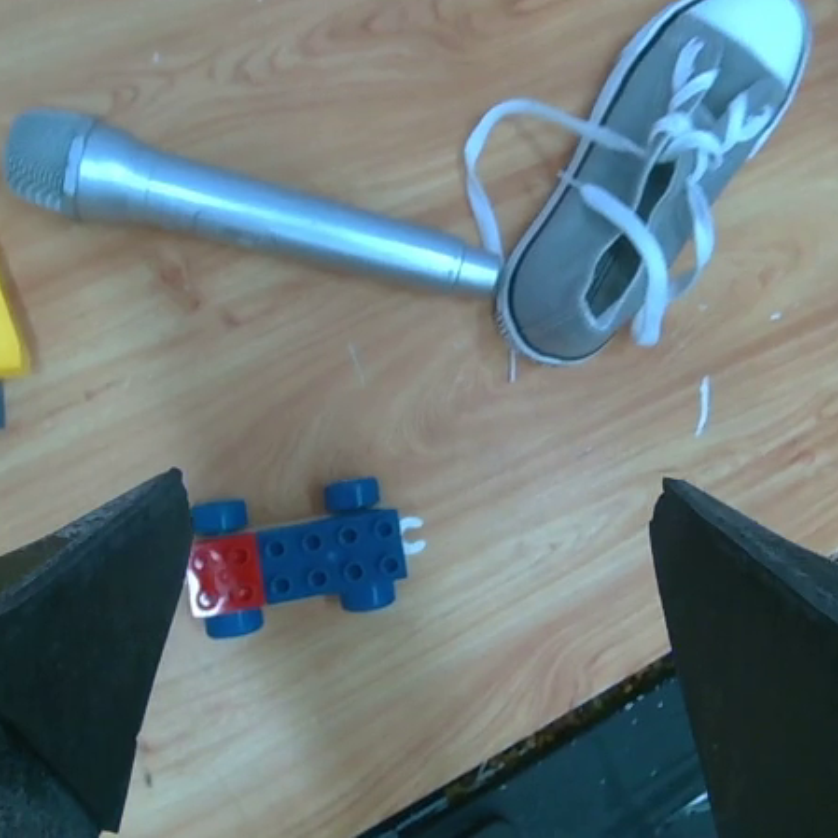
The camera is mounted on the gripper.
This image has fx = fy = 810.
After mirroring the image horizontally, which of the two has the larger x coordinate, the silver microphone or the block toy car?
The silver microphone
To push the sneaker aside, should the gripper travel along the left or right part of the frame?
Right
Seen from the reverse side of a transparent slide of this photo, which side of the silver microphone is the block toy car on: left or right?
Left
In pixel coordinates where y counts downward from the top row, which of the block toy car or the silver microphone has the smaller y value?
The silver microphone
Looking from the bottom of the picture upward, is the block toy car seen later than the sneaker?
No
